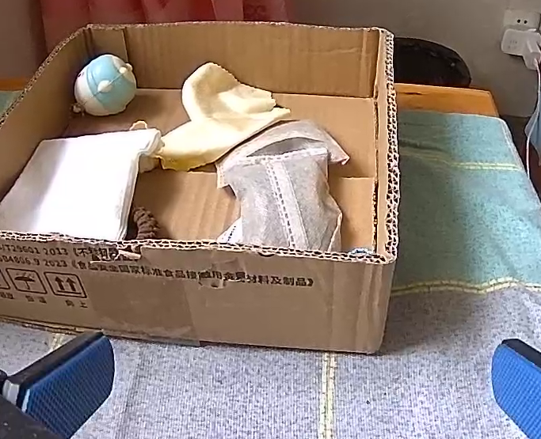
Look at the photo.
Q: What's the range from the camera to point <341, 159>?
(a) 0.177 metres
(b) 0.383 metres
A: b
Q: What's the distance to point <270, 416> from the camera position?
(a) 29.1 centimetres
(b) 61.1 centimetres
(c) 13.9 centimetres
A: a
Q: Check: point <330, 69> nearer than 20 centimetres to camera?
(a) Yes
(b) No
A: b
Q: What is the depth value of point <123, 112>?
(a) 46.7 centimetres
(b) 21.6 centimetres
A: a
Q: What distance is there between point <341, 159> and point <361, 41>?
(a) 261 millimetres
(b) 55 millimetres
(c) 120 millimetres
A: c
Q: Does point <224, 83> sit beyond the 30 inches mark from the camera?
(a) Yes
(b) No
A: b
